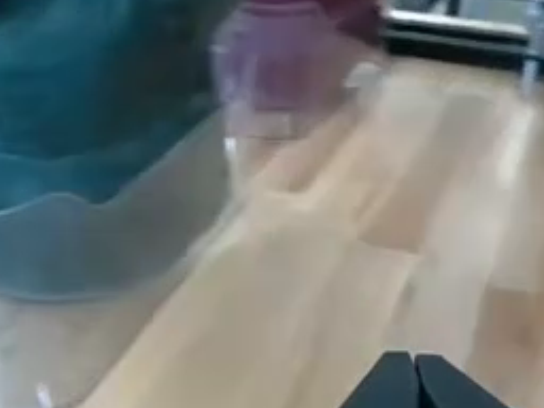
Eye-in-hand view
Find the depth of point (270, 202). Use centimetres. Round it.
~46 cm
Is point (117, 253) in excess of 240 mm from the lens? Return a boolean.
true
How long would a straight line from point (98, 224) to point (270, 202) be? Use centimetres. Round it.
~12 cm
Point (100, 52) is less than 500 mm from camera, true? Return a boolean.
true
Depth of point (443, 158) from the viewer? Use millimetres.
~511 mm
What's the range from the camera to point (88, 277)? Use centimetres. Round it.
~38 cm
